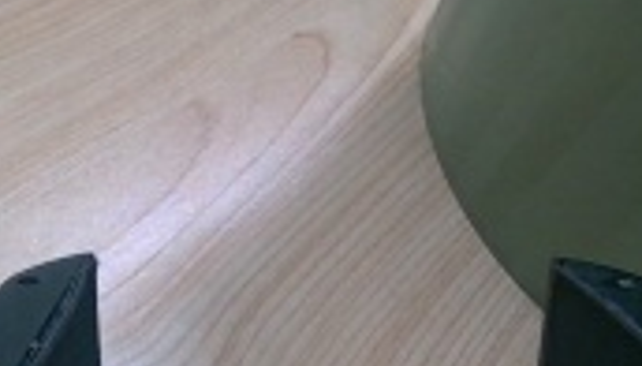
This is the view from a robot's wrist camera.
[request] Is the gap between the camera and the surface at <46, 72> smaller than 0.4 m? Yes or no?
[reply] yes
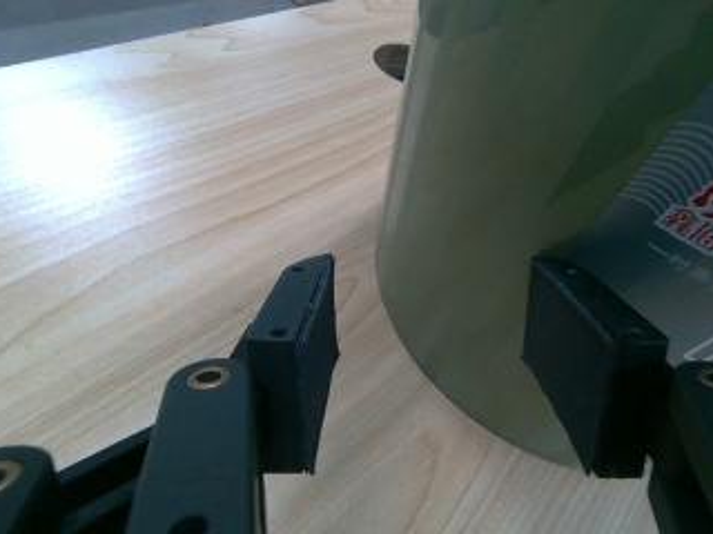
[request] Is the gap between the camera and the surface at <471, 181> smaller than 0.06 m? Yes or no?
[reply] no
